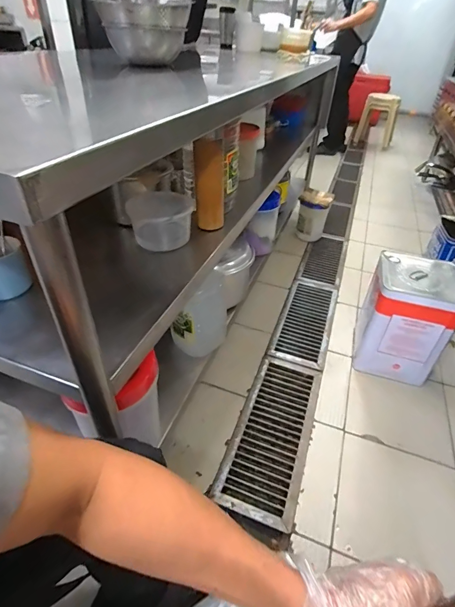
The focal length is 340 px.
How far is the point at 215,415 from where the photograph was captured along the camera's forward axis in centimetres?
103.3

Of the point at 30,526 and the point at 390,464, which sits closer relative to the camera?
the point at 30,526

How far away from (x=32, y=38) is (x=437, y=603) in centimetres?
299.8

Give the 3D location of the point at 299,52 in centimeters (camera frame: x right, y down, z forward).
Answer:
(33.5, -118.0, 150.3)

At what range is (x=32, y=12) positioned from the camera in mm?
2012

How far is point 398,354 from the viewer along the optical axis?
3.562 feet

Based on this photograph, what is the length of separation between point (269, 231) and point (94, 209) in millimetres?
696

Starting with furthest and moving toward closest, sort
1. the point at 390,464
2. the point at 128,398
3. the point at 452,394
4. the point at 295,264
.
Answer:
the point at 295,264, the point at 452,394, the point at 390,464, the point at 128,398

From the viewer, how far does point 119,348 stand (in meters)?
0.537

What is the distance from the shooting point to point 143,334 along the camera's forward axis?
1.837 feet

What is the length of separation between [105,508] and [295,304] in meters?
1.236

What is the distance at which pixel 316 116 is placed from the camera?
1.822m

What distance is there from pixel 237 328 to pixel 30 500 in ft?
3.414

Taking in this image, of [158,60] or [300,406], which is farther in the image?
[300,406]

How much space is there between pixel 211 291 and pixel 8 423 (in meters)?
0.588

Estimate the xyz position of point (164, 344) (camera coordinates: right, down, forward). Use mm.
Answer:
(-175, 110, 960)

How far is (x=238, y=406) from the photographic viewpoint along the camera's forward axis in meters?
1.073

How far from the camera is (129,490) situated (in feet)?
1.059

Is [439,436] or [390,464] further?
[439,436]

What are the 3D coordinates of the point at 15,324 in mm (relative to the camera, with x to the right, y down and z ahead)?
(-363, 33, 595)

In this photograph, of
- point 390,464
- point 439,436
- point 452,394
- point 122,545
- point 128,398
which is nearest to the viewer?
point 122,545

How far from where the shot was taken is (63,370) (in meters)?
0.518

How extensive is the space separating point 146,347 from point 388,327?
0.786m
